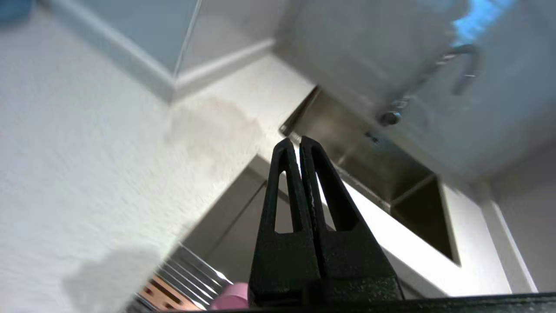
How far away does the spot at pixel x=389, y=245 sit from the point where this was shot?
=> 592 mm
